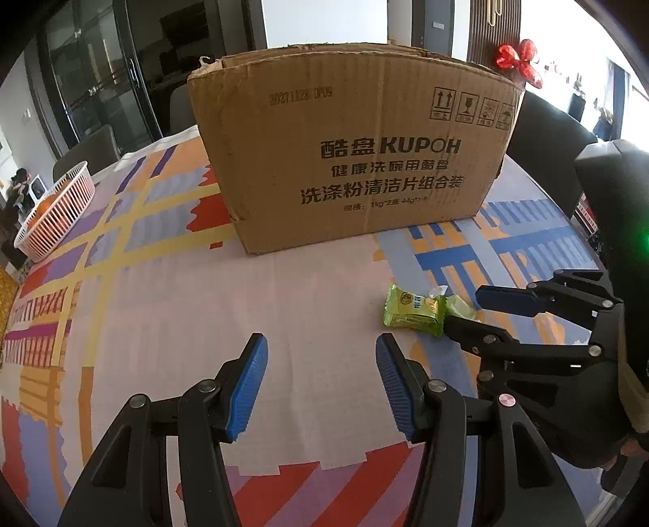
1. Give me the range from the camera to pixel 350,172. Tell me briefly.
The z-distance from the camera to pixel 350,172 is 6.0 inches.
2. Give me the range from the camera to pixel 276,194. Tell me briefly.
The z-distance from the camera to pixel 276,194 is 6.1 inches.
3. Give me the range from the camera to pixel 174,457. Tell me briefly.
The z-distance from the camera to pixel 174,457 is 4.5 inches.
